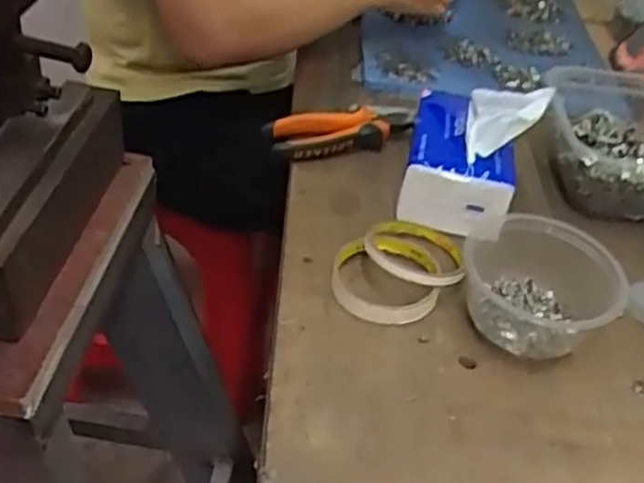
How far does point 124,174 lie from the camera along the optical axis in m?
0.689

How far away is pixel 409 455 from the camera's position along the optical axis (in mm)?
455

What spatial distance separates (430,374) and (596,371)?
0.123 m

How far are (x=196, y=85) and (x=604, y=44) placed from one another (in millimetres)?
556

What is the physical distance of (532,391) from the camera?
0.506 m

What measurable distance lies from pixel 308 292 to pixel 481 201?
0.165 m

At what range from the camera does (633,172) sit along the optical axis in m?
0.625

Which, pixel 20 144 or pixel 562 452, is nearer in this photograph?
pixel 562 452

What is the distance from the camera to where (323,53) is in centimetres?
85.2

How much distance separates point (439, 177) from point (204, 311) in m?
0.728

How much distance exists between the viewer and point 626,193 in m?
0.641

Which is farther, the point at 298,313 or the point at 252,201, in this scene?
the point at 252,201

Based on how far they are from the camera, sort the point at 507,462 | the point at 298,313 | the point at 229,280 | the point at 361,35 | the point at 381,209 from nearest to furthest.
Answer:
the point at 507,462
the point at 298,313
the point at 381,209
the point at 361,35
the point at 229,280

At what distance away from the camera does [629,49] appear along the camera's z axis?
895 millimetres

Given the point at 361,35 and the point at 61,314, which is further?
the point at 361,35

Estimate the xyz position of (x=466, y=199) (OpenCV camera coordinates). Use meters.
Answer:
(0.120, -0.035, 0.607)

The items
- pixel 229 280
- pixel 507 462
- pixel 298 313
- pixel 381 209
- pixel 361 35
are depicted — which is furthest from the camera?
pixel 229 280

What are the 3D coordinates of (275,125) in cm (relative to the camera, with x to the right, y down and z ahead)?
(-4.4, -11.0, 70.1)

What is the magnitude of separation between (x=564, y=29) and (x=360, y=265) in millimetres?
557

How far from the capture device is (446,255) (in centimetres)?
59.9

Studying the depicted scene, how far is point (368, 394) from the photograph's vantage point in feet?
1.601

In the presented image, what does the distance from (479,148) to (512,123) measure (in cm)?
3.4

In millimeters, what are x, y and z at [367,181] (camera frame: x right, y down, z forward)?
(40, -54, 653)
